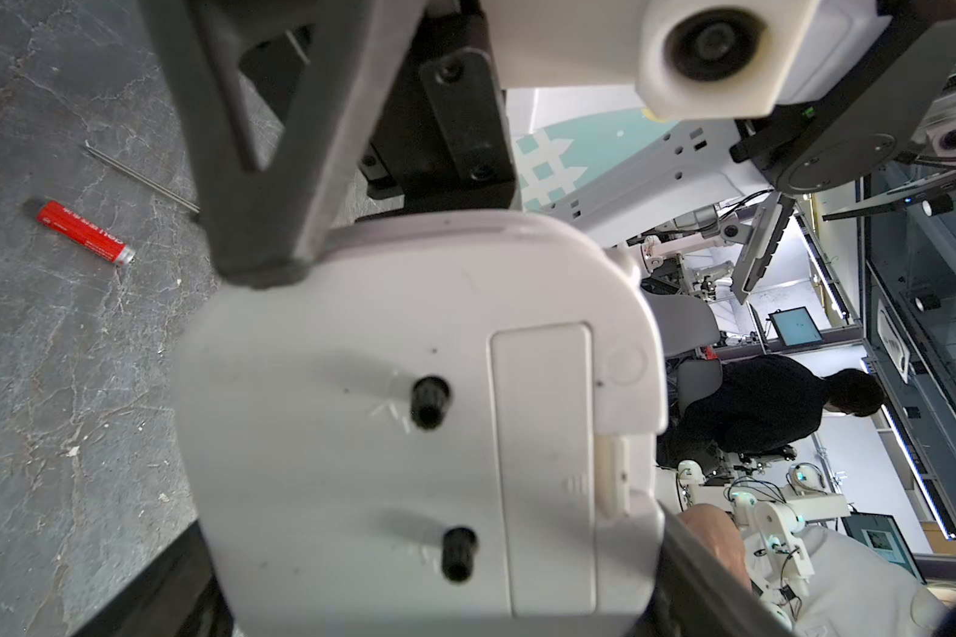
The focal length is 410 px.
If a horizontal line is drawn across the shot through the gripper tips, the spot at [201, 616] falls below it.
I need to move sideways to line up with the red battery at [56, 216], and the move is 21.1 cm to the left.
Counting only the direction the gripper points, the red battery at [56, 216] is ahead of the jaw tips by 16.3 cm.
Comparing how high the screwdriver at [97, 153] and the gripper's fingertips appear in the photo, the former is higher.
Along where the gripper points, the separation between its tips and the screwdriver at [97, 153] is 21.2 cm.
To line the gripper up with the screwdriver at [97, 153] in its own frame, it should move 21.4 cm to the left and 4.8 cm up.
